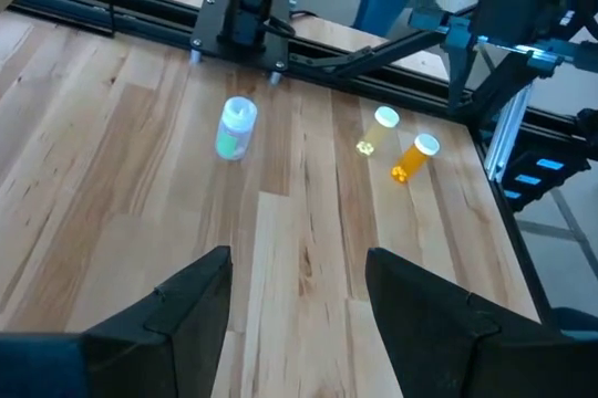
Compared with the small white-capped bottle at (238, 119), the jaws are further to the right in the image.
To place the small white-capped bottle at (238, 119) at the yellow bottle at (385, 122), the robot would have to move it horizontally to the right in the image.
